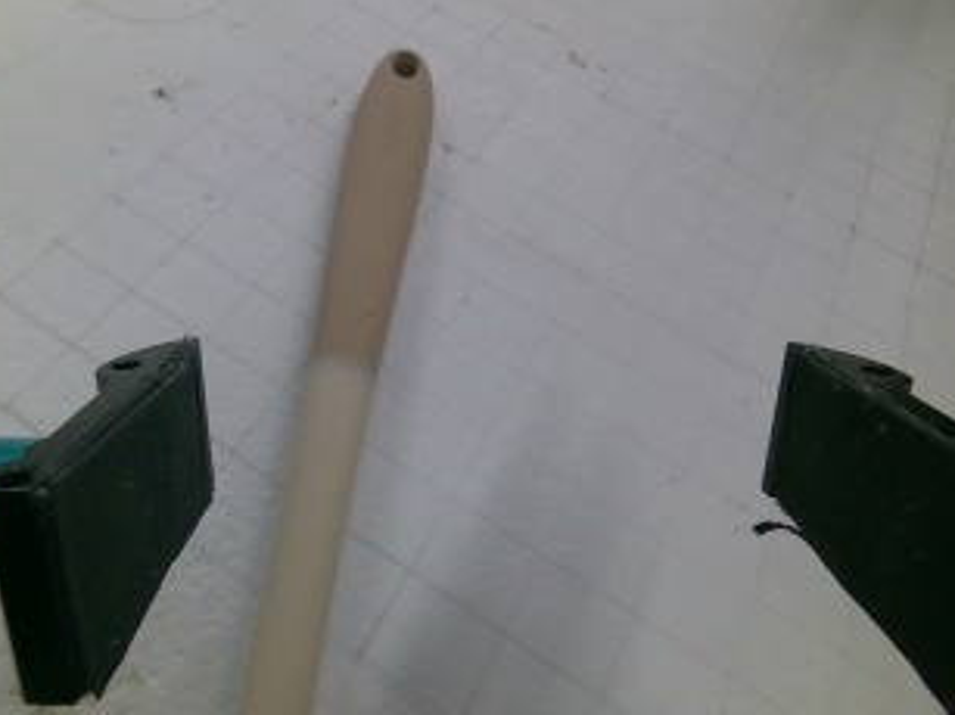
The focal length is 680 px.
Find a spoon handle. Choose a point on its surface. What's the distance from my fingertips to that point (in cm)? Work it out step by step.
Where the fingertips would meet: pixel (477, 386), depth ≈ 11.4 cm
Spoon handle: pixel (362, 303), depth ≈ 17.3 cm
Forward = object depth − fingertip depth = 17.3 − 11.4 = 5.9 cm
Right of the fingertips ≈ -2.4 cm
Down from the fingertips ≈ -1.7 cm
Distance = √(forward² + right² + down²) = √(5.9² + (-2.4)² + (-1.7)²) = 6.6 cm
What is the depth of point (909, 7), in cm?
31.1
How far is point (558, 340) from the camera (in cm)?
18.5
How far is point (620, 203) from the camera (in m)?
0.215
